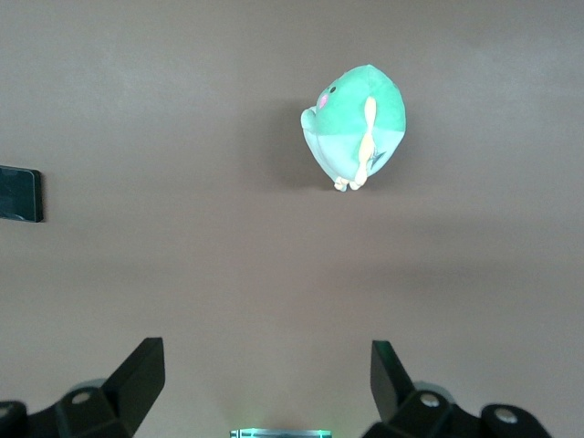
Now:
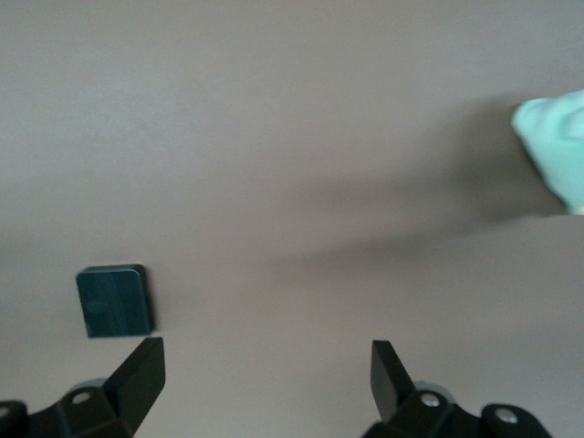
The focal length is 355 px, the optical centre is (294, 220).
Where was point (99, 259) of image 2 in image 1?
[9, 162]
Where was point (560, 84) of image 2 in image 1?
hidden
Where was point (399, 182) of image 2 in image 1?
[224, 146]
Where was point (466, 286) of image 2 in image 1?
[266, 230]
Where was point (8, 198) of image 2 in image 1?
out of view
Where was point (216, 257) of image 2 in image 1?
[93, 176]
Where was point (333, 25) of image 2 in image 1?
[190, 31]
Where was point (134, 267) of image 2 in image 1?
[32, 171]
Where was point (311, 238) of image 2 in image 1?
[160, 175]
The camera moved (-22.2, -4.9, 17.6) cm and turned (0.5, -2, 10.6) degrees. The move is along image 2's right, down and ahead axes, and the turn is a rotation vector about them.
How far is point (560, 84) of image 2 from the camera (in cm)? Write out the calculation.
Match in image 1: hidden, so can't triangulate
Depth ~ 36.3 cm
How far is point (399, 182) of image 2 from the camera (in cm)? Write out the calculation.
Match in image 1: (224, 146)
Lens distortion: small
Corrected for the turn = (224, 146) rotated by (-0.5, 2, -10.6) degrees = (225, 163)
Parallax in x = 225 - 399 = -174 px
Pixels from centre = 225 - 294 = -69 px
Depth = (focal length * move right - pixels from centre * move ahead) / parallax = (355 * (-22.2) - (-69) * 17.6) / (-174) = (-7881 - (-1214.4)) / (-174) = -6666.6 / (-174) = 38.3 cm
